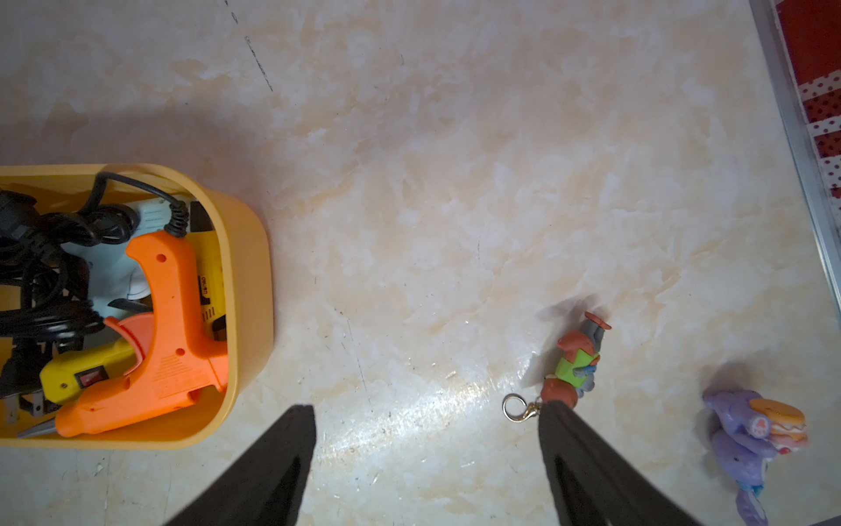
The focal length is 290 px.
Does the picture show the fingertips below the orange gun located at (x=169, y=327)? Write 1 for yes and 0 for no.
1

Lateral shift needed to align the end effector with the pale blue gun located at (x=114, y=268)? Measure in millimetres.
left by 232 millimetres

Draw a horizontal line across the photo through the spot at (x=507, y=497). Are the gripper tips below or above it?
above

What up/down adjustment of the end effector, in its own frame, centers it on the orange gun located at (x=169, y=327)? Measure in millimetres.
down by 31 millimetres

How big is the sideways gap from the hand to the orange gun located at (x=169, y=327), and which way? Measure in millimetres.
left by 162 millimetres

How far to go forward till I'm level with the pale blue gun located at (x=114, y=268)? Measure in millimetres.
129 millimetres

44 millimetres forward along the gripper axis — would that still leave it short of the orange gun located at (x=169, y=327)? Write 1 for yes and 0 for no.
1

